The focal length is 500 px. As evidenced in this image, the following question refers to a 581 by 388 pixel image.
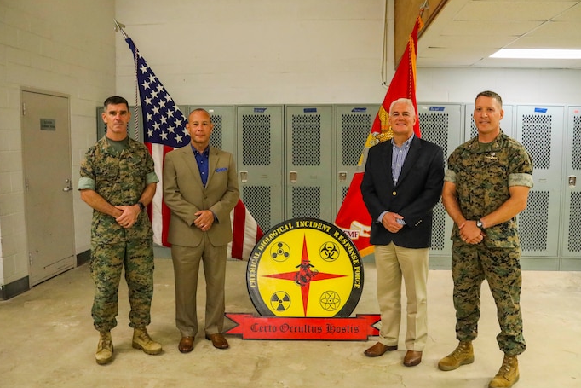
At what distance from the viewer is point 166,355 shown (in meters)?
3.02

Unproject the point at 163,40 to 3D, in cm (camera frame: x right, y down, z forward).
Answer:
(-147, -177, 581)

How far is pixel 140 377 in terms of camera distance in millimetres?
2738

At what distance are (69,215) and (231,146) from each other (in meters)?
1.77

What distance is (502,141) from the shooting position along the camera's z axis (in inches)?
103

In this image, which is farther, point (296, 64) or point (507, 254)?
point (296, 64)

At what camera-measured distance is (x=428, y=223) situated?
2.81 m

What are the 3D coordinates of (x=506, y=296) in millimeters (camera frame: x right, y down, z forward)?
(1123, 531, 2598)

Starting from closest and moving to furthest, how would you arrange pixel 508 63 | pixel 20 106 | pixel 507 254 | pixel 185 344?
pixel 507 254 < pixel 185 344 < pixel 20 106 < pixel 508 63

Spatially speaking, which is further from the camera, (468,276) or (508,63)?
(508,63)

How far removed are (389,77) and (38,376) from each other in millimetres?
4421

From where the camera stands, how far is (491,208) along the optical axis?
2599 mm

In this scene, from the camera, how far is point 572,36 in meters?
3.84

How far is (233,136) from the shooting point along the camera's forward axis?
17.7ft

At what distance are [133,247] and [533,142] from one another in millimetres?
4099

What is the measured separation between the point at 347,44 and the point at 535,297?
10.6ft

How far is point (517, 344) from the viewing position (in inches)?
103

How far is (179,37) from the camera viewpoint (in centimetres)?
578

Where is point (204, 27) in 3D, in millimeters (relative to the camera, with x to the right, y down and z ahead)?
(-978, -1899, 5731)

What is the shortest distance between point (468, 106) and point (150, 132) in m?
3.17

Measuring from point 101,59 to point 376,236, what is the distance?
4.12 m

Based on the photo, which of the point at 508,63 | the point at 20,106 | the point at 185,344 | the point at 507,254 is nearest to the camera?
the point at 507,254
